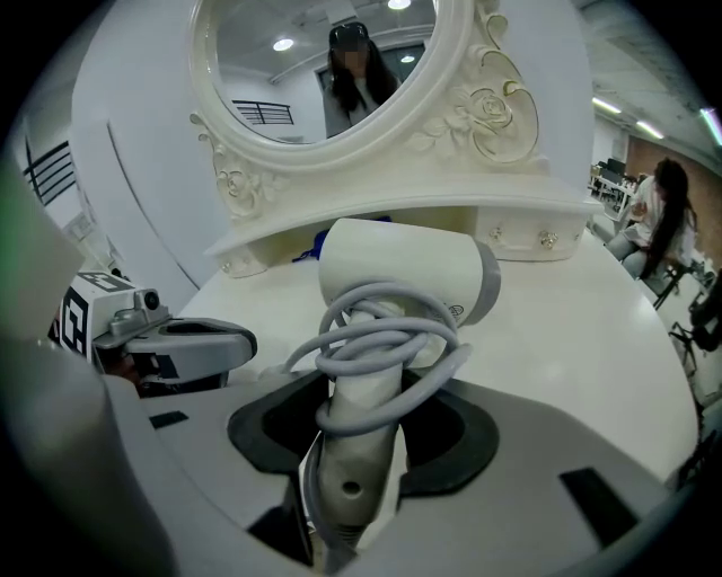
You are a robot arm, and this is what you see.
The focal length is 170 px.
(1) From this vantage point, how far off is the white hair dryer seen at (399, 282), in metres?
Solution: approximately 0.094 m
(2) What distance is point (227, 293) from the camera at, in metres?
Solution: approximately 0.335 m
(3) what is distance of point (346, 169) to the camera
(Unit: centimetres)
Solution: approximately 25.6 cm
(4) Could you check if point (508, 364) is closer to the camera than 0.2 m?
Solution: yes
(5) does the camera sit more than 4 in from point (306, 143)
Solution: yes
